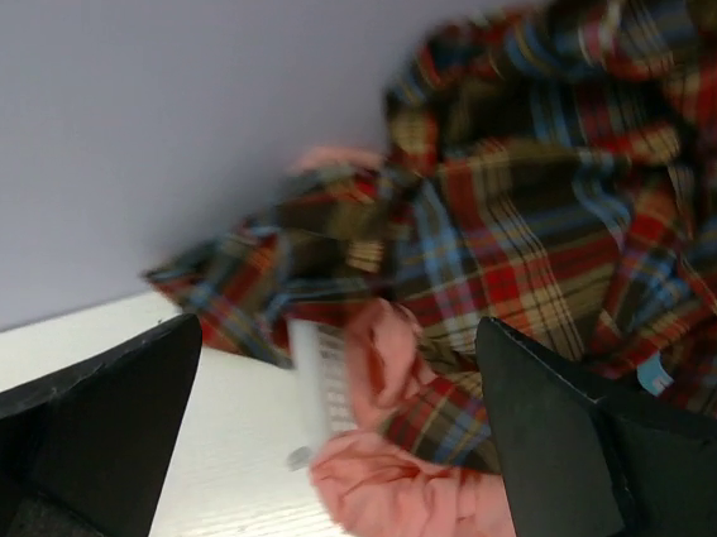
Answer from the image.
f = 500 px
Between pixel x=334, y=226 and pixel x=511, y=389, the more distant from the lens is pixel x=334, y=226.
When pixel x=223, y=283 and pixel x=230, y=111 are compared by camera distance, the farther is pixel x=223, y=283.
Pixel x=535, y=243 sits 0.289 m from the camera.
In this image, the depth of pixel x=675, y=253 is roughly 0.293 m.
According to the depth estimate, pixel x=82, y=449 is 0.087 m from the camera.
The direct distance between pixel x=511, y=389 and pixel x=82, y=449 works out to 0.090 m.
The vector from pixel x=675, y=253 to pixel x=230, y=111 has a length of 0.290 m.
